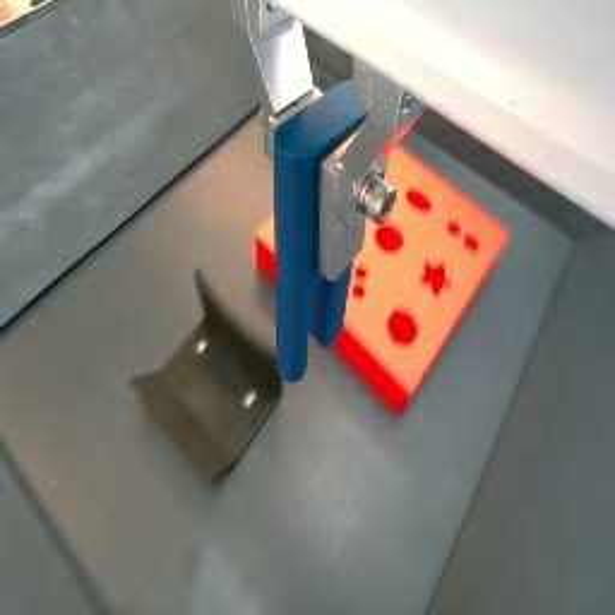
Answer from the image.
1. What depth would a depth sensor at the camera report for the spot at (104, 61)?
493mm.
2. What depth would a depth sensor at the camera report for the spot at (239, 313)?
465mm.
3. What depth would a depth sensor at the camera report for the spot at (587, 399)?
375mm.
4. What depth would a depth sensor at the camera report for the spot at (592, 339)?
418mm.
5. What depth would a depth sensor at the camera report for the spot at (78, 303)?
460mm.
6. What depth would a depth sensor at the camera report for the spot at (258, 118)?
620mm.
7. depth of the spot at (517, 361)
457mm.
8. What is the true 3D distance from the spot at (517, 361) to the spot at (78, 303)?
544mm.
